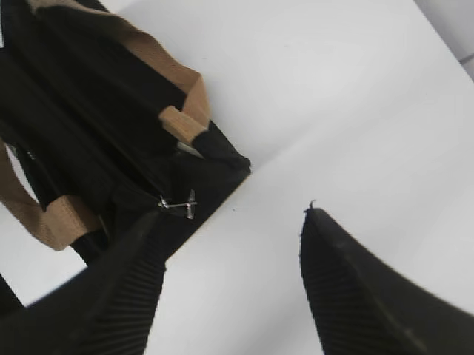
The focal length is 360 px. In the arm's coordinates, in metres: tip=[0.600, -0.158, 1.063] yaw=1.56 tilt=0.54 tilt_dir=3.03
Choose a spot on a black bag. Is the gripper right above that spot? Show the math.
Black bag: at (81, 119)
Spot straight below the gripper: (215, 214)
Gap right in the image: about -0.124 m
Gap up in the image: about 0.091 m
Image right, in the arm's axes = (cos(yaw), sin(yaw)) = (cos(1.56), sin(1.56)) = (0.011, 1.000)
Image up, in the arm's axes = (-sin(yaw), cos(yaw)) = (-1.000, 0.011)
Move = gap right * image right + gap up * image up = -0.124 * (0.011, 1.000) + 0.091 * (-1.000, 0.011) = (-0.092, -0.123) m
Goal = tip + move = (0.600, -0.158) + (-0.092, -0.123) = (0.508, -0.281) m
Distance to move = sqrt((-0.092)^2 + (-0.123)^2) = 0.154 m
Lined up (within 0.02 m)? 0.154 >= 0.02, so no
